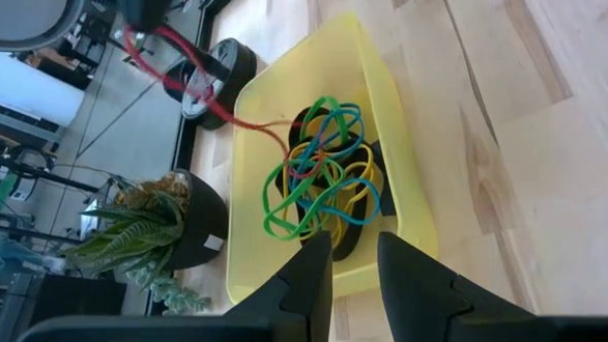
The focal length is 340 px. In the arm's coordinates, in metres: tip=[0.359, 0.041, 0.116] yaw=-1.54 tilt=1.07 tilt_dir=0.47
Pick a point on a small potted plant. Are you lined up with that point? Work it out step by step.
Small potted plant: at (146, 231)
Spot straight below the gripper: (466, 307)
Offset right in the picture ≈ -0.210 m
Offset up in the picture ≈ 0.072 m
Picture right, in the arm's axes = (cos(yaw), sin(yaw)) = (cos(-1.54), sin(-1.54)) = (0.031, -1.000)
Picture up, in the arm's axes = (-sin(yaw), cos(yaw)) = (1.000, 0.031)
Move = offset right × picture right + offset up × picture up = -0.210 × (0.031, -1.000) + 0.072 × (1.000, 0.031) = (0.065, 0.212) m
Goal = tip + move = (0.359, 0.041) + (0.065, 0.212) = (0.424, 0.253) m
Length of the move = √(0.065² + 0.212²) = 0.222 m
Lined up (within 0.02 m)? 0.222 ≥ 0.02, so no
